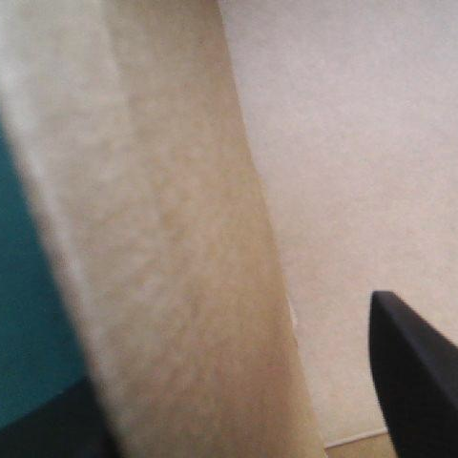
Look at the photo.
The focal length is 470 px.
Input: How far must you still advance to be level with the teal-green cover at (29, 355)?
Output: ~37 mm
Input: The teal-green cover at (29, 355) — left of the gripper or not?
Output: Yes
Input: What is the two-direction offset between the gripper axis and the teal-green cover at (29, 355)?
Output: Left by 88 mm, down by 36 mm
